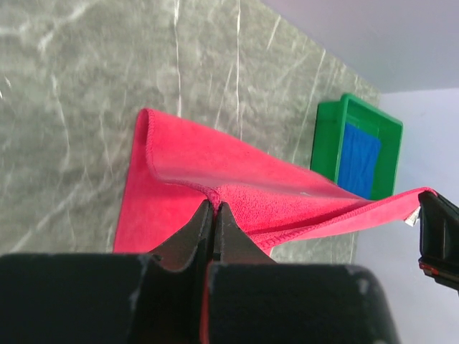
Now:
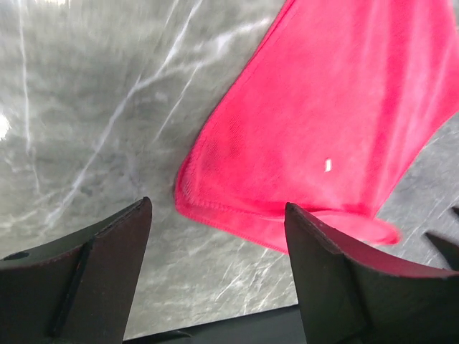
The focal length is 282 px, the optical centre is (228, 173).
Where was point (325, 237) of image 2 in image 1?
on the gripper
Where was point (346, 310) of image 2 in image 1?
on the gripper
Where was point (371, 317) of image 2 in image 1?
on the gripper
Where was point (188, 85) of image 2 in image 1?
out of view
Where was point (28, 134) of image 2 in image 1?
out of view
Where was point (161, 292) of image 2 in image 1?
out of view
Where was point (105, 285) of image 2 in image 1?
on the gripper
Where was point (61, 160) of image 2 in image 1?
out of view
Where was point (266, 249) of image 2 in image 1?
out of view
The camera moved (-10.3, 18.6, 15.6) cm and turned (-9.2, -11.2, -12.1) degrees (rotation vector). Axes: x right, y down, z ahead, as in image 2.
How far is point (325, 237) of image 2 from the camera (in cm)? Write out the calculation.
Same point in image 1: it moves with the camera, so can't triangulate
Estimated depth ≈ 9.5 cm
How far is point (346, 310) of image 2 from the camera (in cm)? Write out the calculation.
Same point in image 1: it moves with the camera, so can't triangulate
Estimated depth ≈ 7.1 cm
